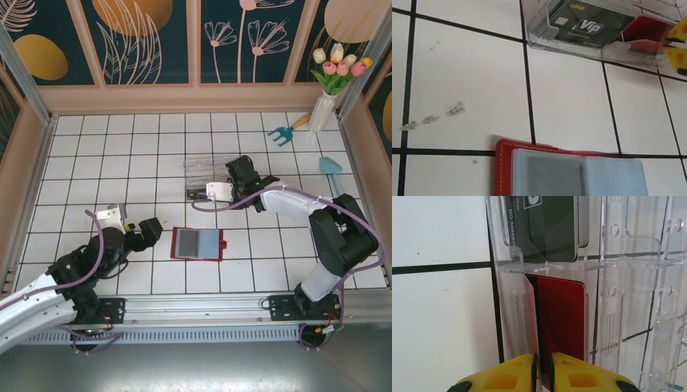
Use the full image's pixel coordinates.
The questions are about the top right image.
Left or right: where is the black card at [586, 26] relative to the jaws?

right

Give the distance from the end effector fingertips to the darker grey credit card at [551, 193].

17.3 centimetres

how much further does the gripper need to advance to be level with the black card at [586, 26]

23.3 centimetres

